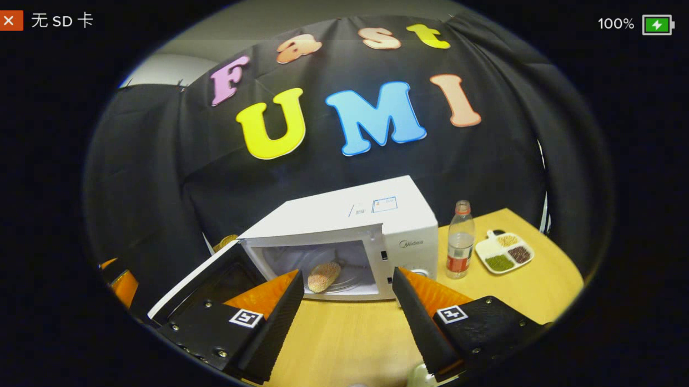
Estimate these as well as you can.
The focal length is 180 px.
Give me the range from the camera to the spot at (244, 122). Give it in millimeters. Answer in a sentence.
In camera coordinates, the spot at (244, 122) has a depth of 658 millimetres.

From the camera, how far is the spot at (254, 268)? Give it in millimeters. Answer in a sentence.
The spot at (254, 268) sits 336 millimetres from the camera.

Calculate the distance from the spot at (244, 122) to the spot at (308, 208). Give it in millimeters. Answer in a sentence.
The spot at (244, 122) and the spot at (308, 208) sit about 601 millimetres from each other.

distance the spot at (273, 193) and the spot at (476, 217)
Give it in millimeters. Answer in a sentence.
The spot at (273, 193) and the spot at (476, 217) are 897 millimetres apart.

Tell me the distance from the viewpoint to the spot at (282, 182). Give it in millimeters. Answer in a sentence.
Seen from the camera, the spot at (282, 182) lies at a depth of 713 millimetres.

Tell me the distance from the viewpoint to the spot at (273, 193). Give it in millimeters. Answer in a sentence.
In this image, the depth of the spot at (273, 193) is roughly 727 millimetres.

Who's closer to the camera, the spot at (308, 208) or the spot at (399, 256)? Answer in a sentence.
Out of the spot at (308, 208) and the spot at (399, 256), closest to the camera is the spot at (399, 256).

Distance of the spot at (476, 217) from the lens? Give it in millimeters. Answer in a sentence.
Seen from the camera, the spot at (476, 217) lies at a depth of 622 millimetres.

